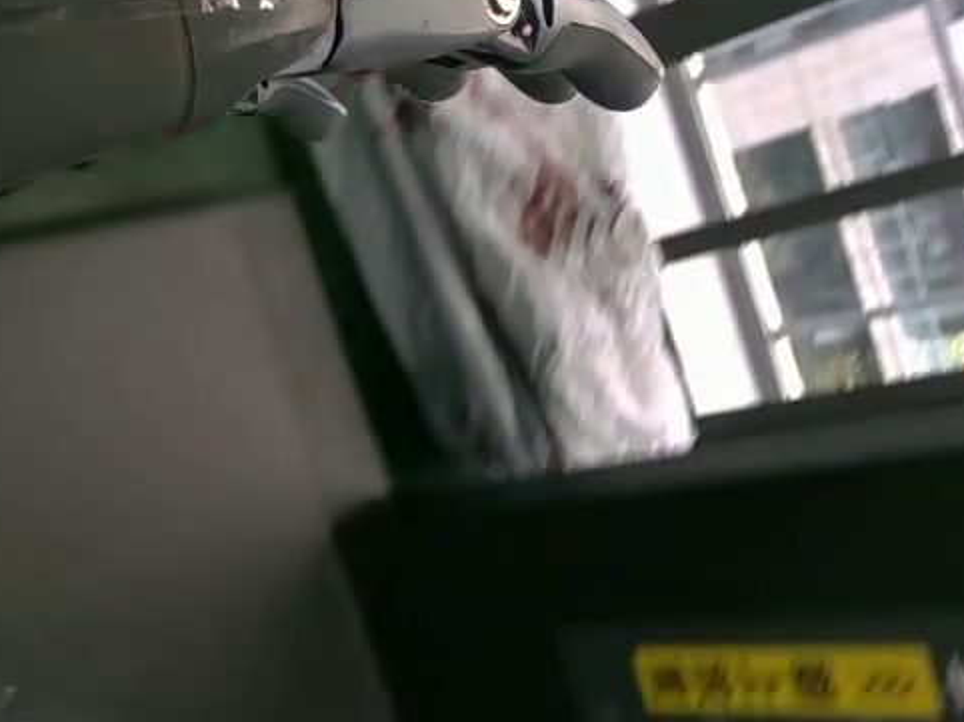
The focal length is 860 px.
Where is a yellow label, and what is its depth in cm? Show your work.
Pixel: (787, 677)
Endpoints: (639, 683), (937, 683)
Apparent span = 937 - 639 = 298 px
Actual span: about 10.2 cm
Depth = focal length * actual span / apparent span = 860 * 10.2 / 298 = 29.4 cm
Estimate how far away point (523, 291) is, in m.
0.48
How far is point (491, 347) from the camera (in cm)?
48.2
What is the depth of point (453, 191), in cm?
47.4
